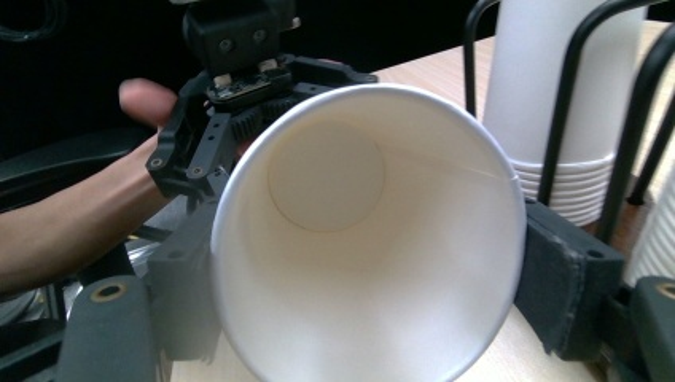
nearer the camera? the point at (x=34, y=193) or the point at (x=479, y=295)
Answer in a sentence. -> The point at (x=479, y=295) is closest.
nearer the camera? the point at (x=476, y=177) or the point at (x=577, y=222)
Answer in a sentence. -> The point at (x=476, y=177) is closest.
nearer the camera? the point at (x=546, y=260) or the point at (x=522, y=336)
Answer in a sentence. -> The point at (x=546, y=260) is closest.
Checking: how far is the point at (x=522, y=336) from the point at (x=546, y=260)? Roughly is fine. Tell me briefly. -> Roughly 11 centimeters in a straight line.
